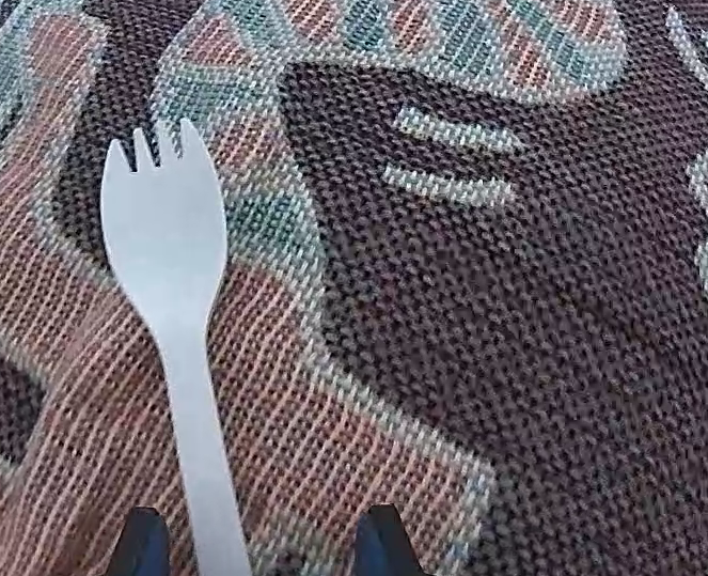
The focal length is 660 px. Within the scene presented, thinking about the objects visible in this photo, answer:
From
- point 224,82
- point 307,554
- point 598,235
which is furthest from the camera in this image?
point 224,82

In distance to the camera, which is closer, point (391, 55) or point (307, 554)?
point (307, 554)

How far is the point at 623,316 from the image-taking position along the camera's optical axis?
0.463ft

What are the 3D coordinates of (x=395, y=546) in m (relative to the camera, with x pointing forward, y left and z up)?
(0.098, -0.007, -0.040)

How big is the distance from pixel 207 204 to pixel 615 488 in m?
0.110

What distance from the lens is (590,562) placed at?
0.121m

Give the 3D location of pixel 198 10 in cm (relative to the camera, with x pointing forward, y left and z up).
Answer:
(18.4, 4.5, 8.6)

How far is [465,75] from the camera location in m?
0.170

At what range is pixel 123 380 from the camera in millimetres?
136

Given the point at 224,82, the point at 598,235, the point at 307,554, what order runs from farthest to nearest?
the point at 224,82, the point at 598,235, the point at 307,554

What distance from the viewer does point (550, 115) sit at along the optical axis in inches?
6.58

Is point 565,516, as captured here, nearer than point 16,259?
Yes

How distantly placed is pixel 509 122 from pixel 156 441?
0.117 metres

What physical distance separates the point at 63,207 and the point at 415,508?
0.369ft

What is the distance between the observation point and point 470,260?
149 mm

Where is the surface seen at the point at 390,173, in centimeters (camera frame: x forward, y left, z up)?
(15.8, -0.9, 2.8)

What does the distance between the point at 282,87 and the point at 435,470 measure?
0.104 meters

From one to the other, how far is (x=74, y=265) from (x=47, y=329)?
0.017 metres

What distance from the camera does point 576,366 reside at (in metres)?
0.138

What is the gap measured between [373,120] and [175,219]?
56 millimetres

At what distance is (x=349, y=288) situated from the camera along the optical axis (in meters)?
0.145

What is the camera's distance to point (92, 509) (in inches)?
4.91

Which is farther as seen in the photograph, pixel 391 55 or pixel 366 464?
pixel 391 55
